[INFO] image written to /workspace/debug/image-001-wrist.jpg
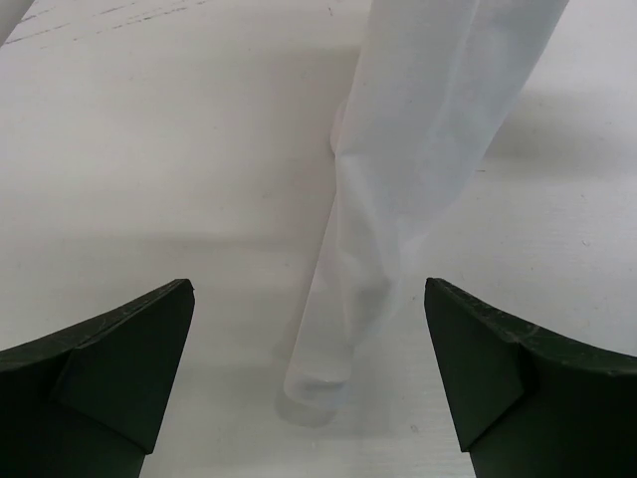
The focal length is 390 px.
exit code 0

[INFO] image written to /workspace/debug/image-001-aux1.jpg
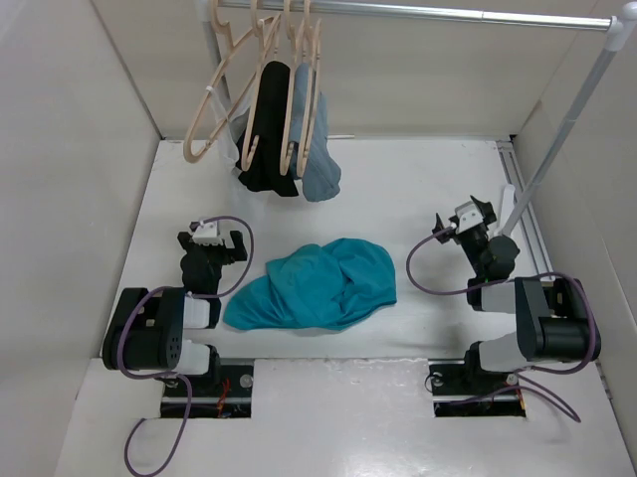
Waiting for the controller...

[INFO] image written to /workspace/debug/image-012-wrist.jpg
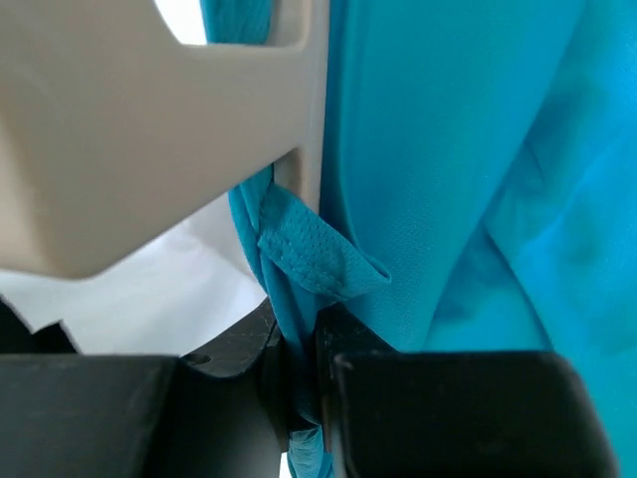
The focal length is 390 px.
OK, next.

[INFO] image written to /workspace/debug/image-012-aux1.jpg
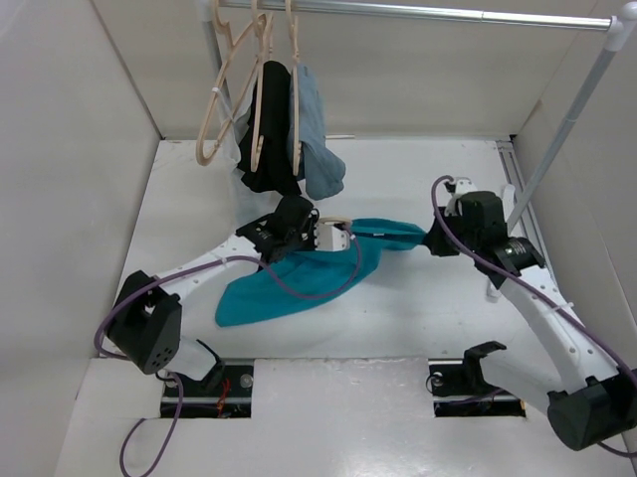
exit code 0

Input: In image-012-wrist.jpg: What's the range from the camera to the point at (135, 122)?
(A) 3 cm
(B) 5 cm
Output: B
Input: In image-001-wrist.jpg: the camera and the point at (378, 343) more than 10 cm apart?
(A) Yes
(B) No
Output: A
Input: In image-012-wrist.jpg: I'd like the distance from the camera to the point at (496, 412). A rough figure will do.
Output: 3 cm.
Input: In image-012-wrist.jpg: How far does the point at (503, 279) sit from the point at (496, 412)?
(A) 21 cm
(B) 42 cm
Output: A
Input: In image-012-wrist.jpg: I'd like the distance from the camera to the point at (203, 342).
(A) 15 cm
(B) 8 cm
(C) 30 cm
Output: C
